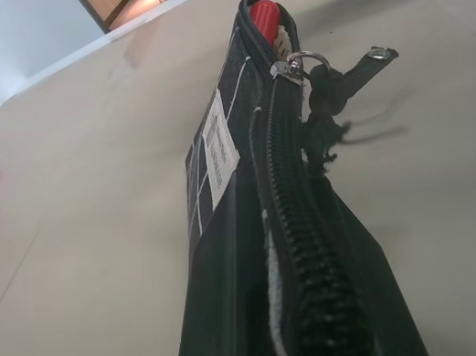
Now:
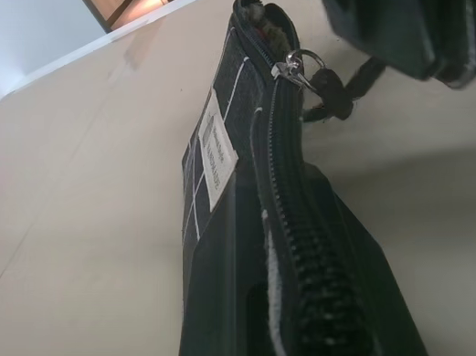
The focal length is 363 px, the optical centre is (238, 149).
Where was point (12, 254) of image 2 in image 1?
[23, 253]
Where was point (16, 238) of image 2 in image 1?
[27, 238]
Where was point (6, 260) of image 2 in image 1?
[18, 260]
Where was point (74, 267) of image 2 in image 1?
[85, 263]
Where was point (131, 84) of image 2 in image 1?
[132, 83]
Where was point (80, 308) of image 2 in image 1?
[93, 302]
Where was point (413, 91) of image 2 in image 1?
[410, 80]
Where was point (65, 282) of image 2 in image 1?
[76, 278]
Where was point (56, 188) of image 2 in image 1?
[63, 188]
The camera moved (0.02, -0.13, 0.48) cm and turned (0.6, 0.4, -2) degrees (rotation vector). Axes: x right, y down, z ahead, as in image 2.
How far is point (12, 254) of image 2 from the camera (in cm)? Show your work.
In image 1: (23, 253)
Lens distortion: too large to triangulate
Estimated depth ≈ 29.5 cm
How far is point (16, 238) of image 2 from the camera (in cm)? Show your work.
In image 1: (27, 238)
Lens distortion: small
Without the rotation = (27, 238) rotated by (-0.6, -0.4, 2) degrees = (20, 235)
Parallax in x = 20 - 16 = 4 px, too small to triangulate
Estimated depth ≈ 31.0 cm
